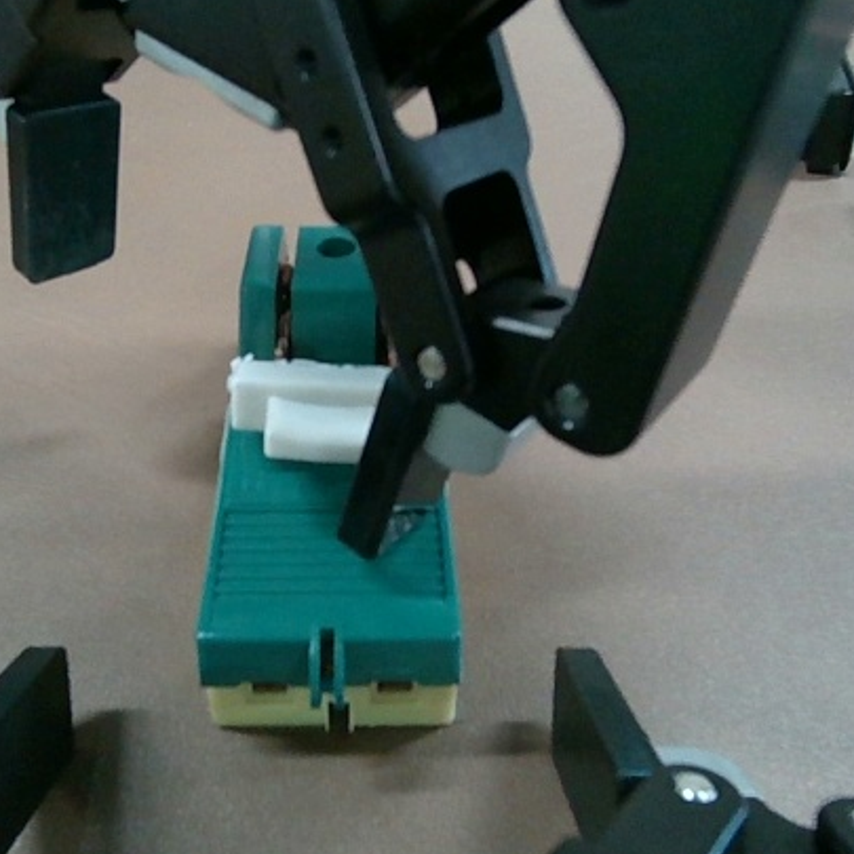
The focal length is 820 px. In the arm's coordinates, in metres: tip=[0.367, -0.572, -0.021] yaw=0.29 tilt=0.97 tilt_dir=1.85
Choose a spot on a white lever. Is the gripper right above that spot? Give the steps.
White lever: pixel (308, 410)
Where the gripper would land: (313, 697)
Gap right in the picture ≈ 0.001 m
Gap up in the picture ≈ 0.024 m
Picture right, in the arm's axes = (cos(yaw), sin(yaw)) = (cos(0.29), sin(0.29)) = (0.958, 0.286)
Picture up, in the arm's axes = (-sin(yaw), cos(yaw)) = (-0.286, 0.958)
Move = gap right · picture right + gap up · picture up = 0.001 · (0.958, 0.286) + 0.024 · (-0.286, 0.958) = (-0.006, 0.023) m
Goal = tip + move = (0.367, -0.572) + (-0.006, 0.023) = (0.361, -0.549) m
Length of the move = √((-0.006)² + 0.023²) = 0.024 m
Lined up (within 0.02 m)? 0.024 ≥ 0.02, so no
